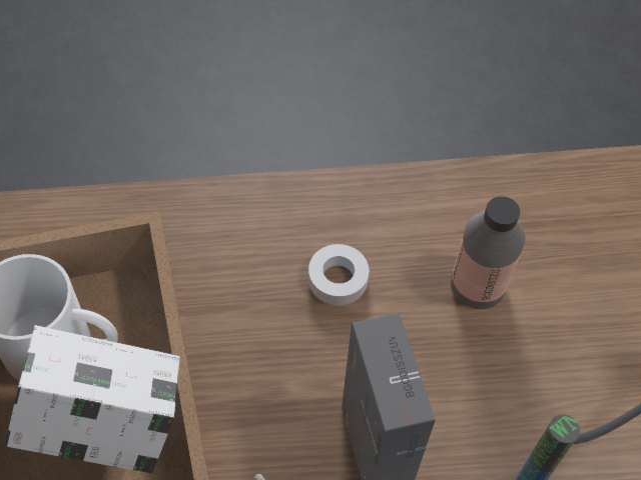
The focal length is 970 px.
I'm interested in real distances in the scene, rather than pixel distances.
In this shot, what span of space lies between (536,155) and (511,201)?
0.22m

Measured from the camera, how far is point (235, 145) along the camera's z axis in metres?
2.24

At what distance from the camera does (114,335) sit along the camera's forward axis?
2.858ft

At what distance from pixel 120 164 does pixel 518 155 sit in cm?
132.1

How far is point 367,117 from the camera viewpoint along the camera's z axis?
90.26 inches

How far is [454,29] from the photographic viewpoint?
2451 millimetres

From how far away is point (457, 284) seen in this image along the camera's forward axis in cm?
95.4

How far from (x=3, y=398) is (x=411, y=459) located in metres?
0.39

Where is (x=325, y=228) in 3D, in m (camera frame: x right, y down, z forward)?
(0.005, -0.012, 1.011)

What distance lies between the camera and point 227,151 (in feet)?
7.31

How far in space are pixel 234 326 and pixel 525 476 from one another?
421 mm

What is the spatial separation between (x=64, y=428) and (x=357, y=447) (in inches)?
10.07

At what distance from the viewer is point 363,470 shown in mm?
850

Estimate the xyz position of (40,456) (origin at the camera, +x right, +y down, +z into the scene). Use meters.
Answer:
(-0.253, 0.196, 0.869)

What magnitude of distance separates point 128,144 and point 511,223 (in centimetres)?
151.9

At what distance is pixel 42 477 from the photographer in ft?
2.82

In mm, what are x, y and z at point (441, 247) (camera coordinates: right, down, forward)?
(124, 8, 1002)

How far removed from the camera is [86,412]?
2.468 feet
